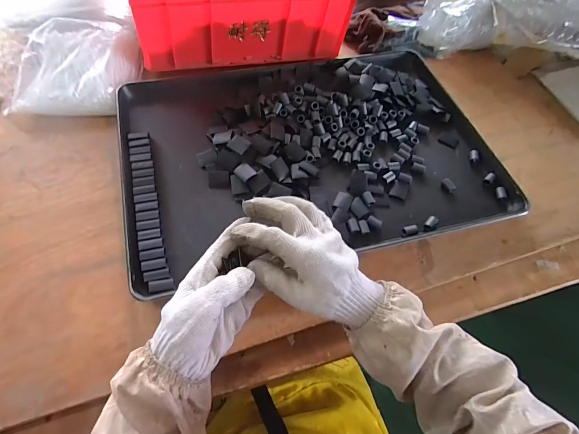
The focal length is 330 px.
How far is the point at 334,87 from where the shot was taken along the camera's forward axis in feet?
2.008

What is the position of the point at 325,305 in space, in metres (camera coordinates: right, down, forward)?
(0.032, 0.082, 0.307)

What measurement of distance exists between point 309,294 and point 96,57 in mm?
561

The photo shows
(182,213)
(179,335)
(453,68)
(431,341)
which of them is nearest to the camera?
(179,335)

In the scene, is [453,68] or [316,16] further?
[453,68]

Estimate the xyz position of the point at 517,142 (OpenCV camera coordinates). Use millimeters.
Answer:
(419, -138, 644)

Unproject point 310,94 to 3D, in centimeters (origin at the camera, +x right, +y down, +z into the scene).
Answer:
(3.4, -21.8, 58.1)

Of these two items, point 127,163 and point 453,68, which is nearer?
point 127,163

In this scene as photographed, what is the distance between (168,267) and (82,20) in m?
0.509

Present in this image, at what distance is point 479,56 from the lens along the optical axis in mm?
765

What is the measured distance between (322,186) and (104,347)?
0.373 m

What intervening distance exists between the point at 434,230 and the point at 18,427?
57.8 cm

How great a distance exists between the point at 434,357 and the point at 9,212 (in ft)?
1.865

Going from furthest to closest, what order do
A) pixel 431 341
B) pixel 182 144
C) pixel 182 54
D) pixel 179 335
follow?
pixel 182 54 > pixel 182 144 > pixel 431 341 > pixel 179 335

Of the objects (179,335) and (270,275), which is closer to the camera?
(179,335)

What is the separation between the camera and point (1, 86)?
544 mm

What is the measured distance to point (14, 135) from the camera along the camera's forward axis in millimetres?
501

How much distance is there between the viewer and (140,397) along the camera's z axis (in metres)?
0.257

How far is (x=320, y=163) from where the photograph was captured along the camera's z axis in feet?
1.773

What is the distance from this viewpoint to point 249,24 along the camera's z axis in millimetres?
580

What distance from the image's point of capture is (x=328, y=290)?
30.6 centimetres

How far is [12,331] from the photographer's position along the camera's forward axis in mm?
360

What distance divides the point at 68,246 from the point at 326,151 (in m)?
0.415
